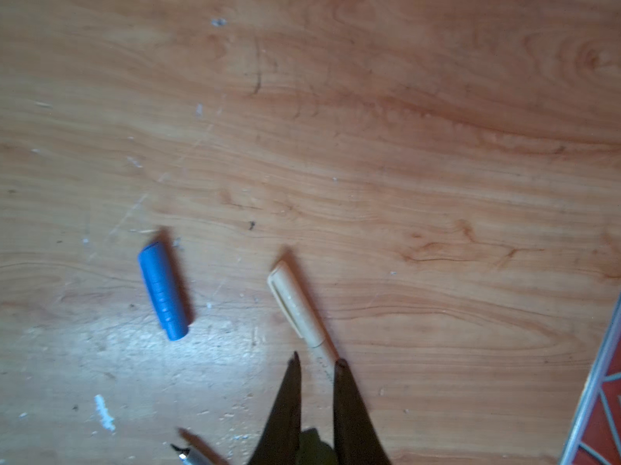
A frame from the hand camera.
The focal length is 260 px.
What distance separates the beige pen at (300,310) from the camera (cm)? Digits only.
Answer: 16.8
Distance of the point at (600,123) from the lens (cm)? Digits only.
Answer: 16.8
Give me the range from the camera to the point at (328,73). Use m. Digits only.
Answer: 0.149
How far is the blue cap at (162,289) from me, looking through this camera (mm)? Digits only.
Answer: 159
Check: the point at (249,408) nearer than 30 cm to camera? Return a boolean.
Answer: True
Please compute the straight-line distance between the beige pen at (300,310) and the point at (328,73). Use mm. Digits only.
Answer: 136
